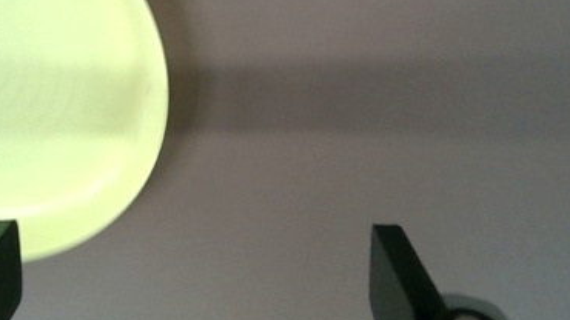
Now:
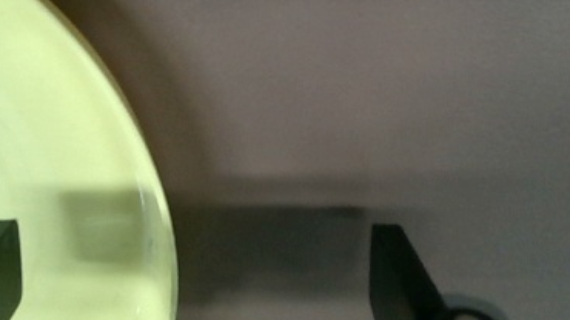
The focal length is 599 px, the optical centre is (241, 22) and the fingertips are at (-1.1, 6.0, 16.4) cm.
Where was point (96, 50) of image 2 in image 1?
out of view
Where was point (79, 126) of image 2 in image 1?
[107, 12]
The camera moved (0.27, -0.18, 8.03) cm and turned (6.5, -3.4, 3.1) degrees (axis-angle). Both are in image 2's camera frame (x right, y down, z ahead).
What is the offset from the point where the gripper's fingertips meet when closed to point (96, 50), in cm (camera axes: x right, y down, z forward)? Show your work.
Same point in image 1: out of view, so can't triangulate
Depth by eye ≈ 14.4 cm
Right of the camera = (x - centre x) * depth / focal length = (96 - 241) * 14.4 / 599 = -3.5 cm
Down from the camera = (y - centre y) * depth / focal length = (50 - 22) * 14.4 / 599 = 0.7 cm
From the fingertips = (right, down, depth) - fingertips = (-3.5, 0.7, 14.4) - (-1.1, 6.0, 16.4) = (-2.4, -5.3, -2.0) cm
Would closing now pinch that exact spot? no
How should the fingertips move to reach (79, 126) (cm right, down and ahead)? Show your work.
Same point in image 1: (107, 12)
Lens distortion: small
Corrected for the turn = (107, 12) rotated by (-6.5, 3.4, -3.1) degrees = (145, 86)
Disparity in x = 145 - 79 = 66 px
Pixels from centre = 145 - 241 = -96 px
Depth = (focal length * move right - pixels from centre * move ahead) / disparity = (599 * 0.27 - (-96) * 8.03) / 66 = (161.73 - (-770.88)) / 66 = 932.61 / 66 = 14.1 cm
Right of the camera = (x - centre x) * depth / focal length = (79 - 241) * 14.1 / 599 = -3.8 cm
Down from the camera = (y - centre y) * depth / focal length = (126 - 22) * 14.1 / 599 = 2.4 cm
From the fingertips = (right, down, depth) - fingertips = (-3.8, 2.4, 14.1) - (-1.1, 6.0, 16.4) = (-2.7, -3.6, -2.3) cm
Would closing now pinch that exact spot? no
